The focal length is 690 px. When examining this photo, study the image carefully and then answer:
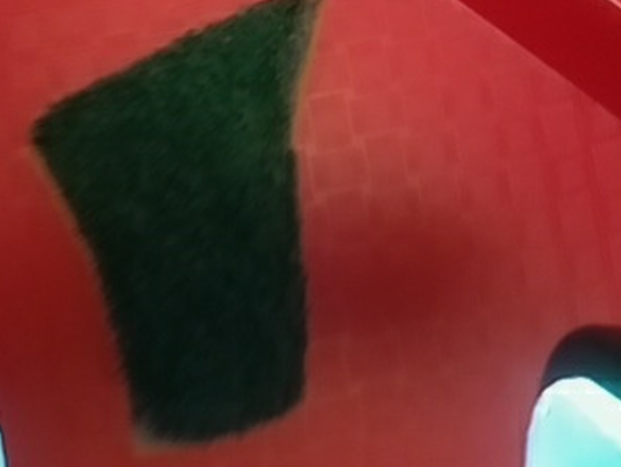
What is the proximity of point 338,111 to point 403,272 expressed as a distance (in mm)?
31

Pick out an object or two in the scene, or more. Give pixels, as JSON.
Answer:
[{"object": "green sponge", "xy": [190, 217]}]

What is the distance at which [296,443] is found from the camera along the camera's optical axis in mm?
124

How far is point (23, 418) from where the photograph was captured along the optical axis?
11.6cm

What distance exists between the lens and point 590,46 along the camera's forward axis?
4.81 inches

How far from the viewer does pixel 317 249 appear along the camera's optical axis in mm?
123

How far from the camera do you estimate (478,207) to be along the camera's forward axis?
12.7 cm

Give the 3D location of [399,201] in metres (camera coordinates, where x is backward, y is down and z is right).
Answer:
(-0.124, -0.006, 0.016)

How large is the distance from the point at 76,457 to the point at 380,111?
8.0 centimetres

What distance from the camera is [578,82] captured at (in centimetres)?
12.8

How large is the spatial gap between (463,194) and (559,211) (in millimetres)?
18

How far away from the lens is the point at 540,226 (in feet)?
0.42

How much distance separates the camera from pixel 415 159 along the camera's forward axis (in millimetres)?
124

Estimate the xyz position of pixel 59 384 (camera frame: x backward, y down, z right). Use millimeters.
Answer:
(-117, 26, -43)

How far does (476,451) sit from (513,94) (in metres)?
0.06
